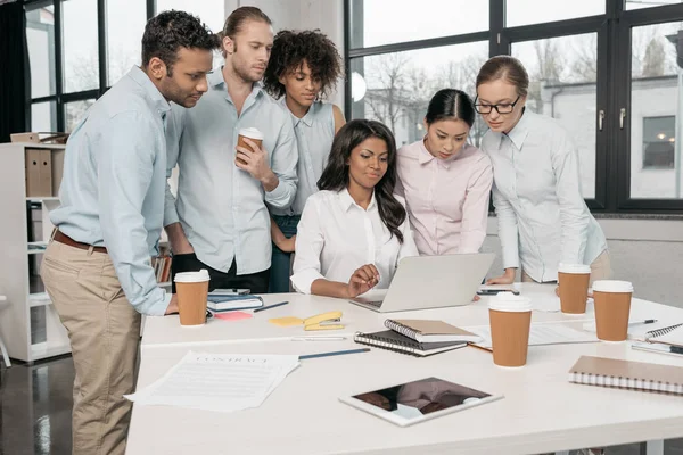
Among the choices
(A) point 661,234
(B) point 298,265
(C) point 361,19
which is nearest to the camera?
(B) point 298,265

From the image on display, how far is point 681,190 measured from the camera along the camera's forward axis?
4.29 meters

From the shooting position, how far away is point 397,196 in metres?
2.46

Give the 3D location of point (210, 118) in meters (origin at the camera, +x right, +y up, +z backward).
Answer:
(-0.47, 0.39, -2.36)

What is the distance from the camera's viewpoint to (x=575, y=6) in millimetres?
4520

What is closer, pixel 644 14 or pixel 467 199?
pixel 467 199

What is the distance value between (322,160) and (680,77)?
9.26ft

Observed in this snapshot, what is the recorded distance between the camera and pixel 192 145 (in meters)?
2.35

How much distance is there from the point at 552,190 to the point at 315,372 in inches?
59.5

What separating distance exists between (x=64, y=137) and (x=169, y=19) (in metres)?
3.17

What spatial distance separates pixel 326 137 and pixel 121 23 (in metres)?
5.83

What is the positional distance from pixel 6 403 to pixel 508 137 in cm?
293

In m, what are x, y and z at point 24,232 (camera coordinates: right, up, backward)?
(-2.03, -0.03, -4.22)

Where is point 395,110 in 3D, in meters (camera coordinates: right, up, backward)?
(0.45, 0.96, -5.45)

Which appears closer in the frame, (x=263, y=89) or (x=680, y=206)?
(x=263, y=89)

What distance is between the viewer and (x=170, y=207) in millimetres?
2260

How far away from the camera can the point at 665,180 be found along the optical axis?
431 centimetres

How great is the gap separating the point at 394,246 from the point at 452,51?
324cm

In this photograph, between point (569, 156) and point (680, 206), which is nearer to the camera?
point (569, 156)

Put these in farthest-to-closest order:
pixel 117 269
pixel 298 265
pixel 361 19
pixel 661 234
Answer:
pixel 361 19, pixel 661 234, pixel 298 265, pixel 117 269

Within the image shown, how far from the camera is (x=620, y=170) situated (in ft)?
14.4

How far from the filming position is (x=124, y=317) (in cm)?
189

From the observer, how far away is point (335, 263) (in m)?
2.28
